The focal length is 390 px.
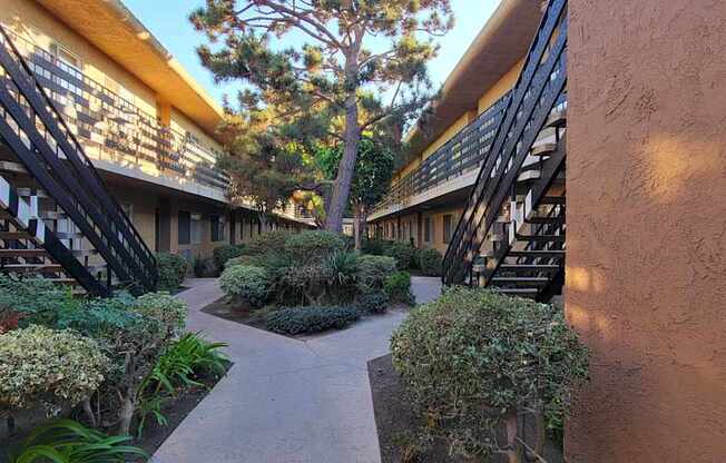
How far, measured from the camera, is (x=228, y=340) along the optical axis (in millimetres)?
6453

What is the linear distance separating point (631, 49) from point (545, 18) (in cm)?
227

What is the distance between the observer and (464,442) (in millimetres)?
2432

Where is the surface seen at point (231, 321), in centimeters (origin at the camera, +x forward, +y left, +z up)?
(789, 264, -180)

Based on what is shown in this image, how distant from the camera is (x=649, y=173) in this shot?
2342 millimetres

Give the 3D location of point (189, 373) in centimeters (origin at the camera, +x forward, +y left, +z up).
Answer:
(460, 202, -166)

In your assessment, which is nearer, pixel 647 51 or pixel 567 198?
pixel 647 51

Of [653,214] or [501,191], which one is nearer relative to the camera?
[653,214]

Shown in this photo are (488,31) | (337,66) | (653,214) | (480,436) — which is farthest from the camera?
(337,66)

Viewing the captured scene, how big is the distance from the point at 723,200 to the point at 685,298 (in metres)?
0.54

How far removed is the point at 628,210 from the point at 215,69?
10.6 m

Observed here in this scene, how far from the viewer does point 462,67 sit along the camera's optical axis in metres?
12.1

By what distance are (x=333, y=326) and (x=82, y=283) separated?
417 centimetres

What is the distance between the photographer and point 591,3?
2906 millimetres

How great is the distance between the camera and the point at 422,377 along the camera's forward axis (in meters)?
2.57

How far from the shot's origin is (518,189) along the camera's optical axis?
16.5 ft

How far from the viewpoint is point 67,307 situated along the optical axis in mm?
3613

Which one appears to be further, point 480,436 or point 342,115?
point 342,115

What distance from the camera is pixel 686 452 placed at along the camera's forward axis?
82.0 inches

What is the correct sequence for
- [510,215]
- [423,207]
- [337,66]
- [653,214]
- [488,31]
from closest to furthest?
[653,214] < [510,215] < [488,31] < [337,66] < [423,207]

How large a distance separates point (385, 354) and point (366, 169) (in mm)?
13775

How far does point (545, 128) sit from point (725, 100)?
242cm

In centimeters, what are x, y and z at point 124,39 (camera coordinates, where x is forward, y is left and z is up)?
(1020, 618, 497)
